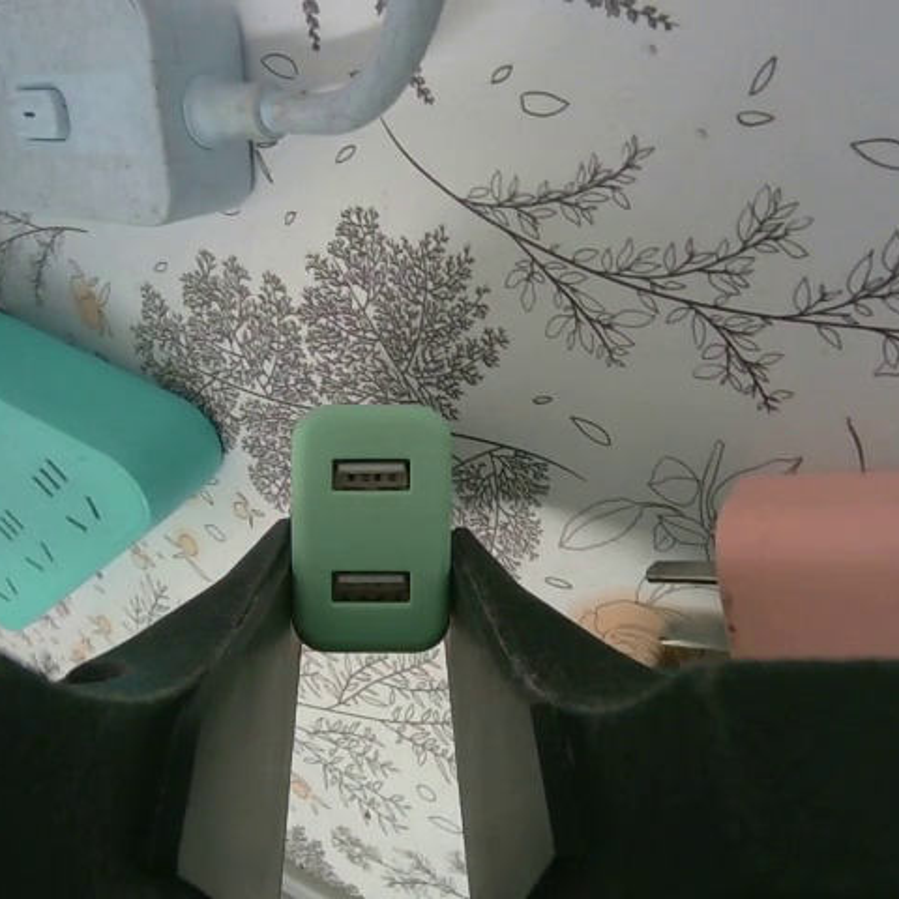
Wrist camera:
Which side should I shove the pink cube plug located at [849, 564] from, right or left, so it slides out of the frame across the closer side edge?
left
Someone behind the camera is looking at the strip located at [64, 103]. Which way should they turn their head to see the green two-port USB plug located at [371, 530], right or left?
right
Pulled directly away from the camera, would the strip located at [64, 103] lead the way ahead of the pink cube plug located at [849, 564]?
yes
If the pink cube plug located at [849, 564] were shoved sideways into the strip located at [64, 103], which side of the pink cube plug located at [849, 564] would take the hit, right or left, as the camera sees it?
left
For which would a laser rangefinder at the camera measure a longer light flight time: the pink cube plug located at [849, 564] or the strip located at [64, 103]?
the strip
